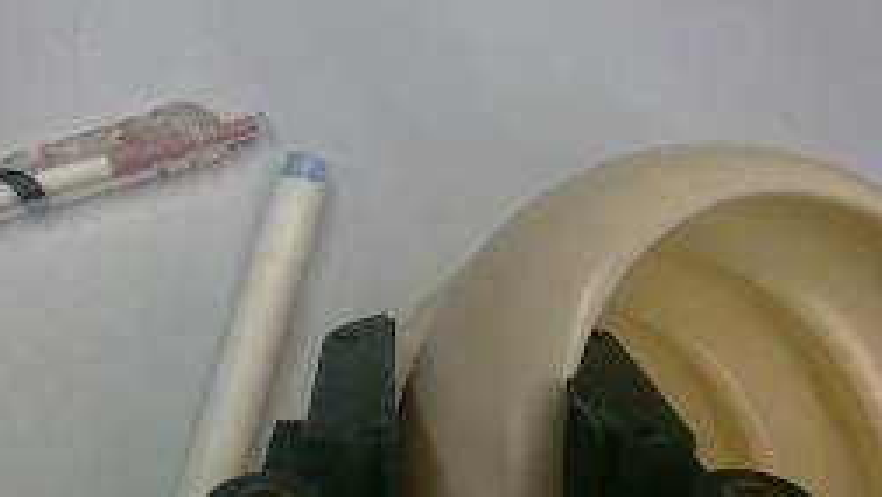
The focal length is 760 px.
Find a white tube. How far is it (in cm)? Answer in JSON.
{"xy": [222, 449], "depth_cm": 16.3}
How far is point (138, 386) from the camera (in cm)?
17.3
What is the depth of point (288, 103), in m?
0.195
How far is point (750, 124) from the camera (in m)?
0.221
